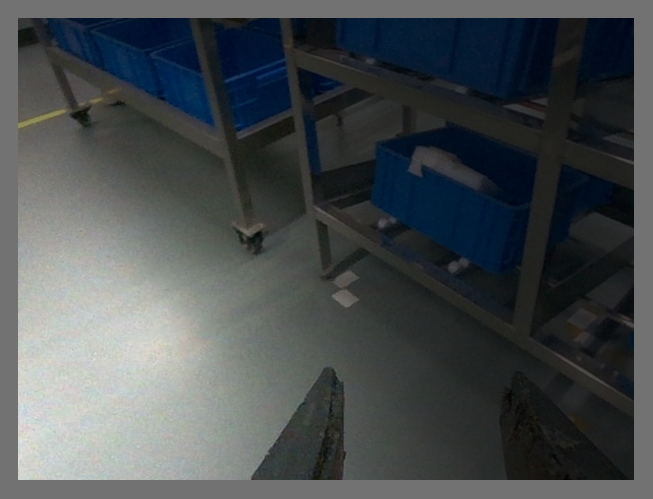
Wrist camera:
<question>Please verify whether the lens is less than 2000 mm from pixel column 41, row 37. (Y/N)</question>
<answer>N.</answer>
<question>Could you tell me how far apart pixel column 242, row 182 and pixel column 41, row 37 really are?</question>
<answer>1468 mm.</answer>
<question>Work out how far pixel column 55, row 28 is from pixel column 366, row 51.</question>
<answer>1732 mm.</answer>
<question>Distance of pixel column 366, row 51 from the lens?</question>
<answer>1089 mm.</answer>
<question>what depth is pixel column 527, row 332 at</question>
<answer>1007 mm.</answer>
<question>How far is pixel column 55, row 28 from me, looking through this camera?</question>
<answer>2260 mm.</answer>
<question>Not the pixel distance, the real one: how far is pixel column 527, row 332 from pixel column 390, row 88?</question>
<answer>524 mm.</answer>
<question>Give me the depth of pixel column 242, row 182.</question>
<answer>1577 mm.</answer>
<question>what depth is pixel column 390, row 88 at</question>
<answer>1007 mm.</answer>
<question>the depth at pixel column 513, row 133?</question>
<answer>826 mm.</answer>
